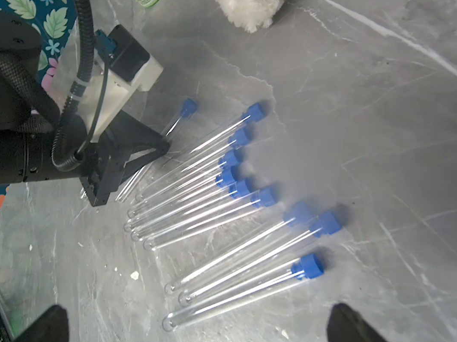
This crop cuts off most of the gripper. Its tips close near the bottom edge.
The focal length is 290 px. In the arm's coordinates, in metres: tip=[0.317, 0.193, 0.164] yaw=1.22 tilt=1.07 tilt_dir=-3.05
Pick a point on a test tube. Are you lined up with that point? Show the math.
Test tube: pixel (303, 271)
Going straight down, the gripper lands at: (325, 314)
Offset right in the picture ≈ -0.006 m
Offset up in the picture ≈ 0.026 m
Picture right, in the arm's axes = (cos(yaw), sin(yaw)) = (cos(1.22), sin(1.22)) = (0.344, 0.939)
Picture up, in the arm's axes = (-sin(yaw), cos(yaw)) = (-0.939, 0.344)
Move = offset right * picture right + offset up * picture up = -0.006 * (0.344, 0.939) + 0.026 * (-0.939, 0.344) = (-0.026, 0.003) m
Goal = tip + move = (0.317, 0.193) + (-0.026, 0.003) = (0.291, 0.196) m
Distance to move = sqrt((-0.026)^2 + 0.003^2) = 0.026 m
Lined up (within 0.02 m)? 0.026 >= 0.02, so no
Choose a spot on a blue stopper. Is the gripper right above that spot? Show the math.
Blue stopper: pixel (326, 224)
Going straight down, the gripper lands at: (325, 314)
Offset right in the picture ≈ 0.013 m
Offset up in the picture ≈ 0.057 m
Picture right, in the arm's axes = (cos(yaw), sin(yaw)) = (cos(1.22), sin(1.22)) = (0.344, 0.939)
Picture up, in the arm's axes = (-sin(yaw), cos(yaw)) = (-0.939, 0.344)
Move = offset right * picture right + offset up * picture up = 0.013 * (0.344, 0.939) + 0.057 * (-0.939, 0.344) = (-0.049, 0.032) m
Goal = tip + move = (0.317, 0.193) + (-0.049, 0.032) = (0.268, 0.225) m
Distance to move = sqrt((-0.049)^2 + 0.032^2) = 0.059 m
Lined up (within 0.02 m)? 0.059 >= 0.02, so no
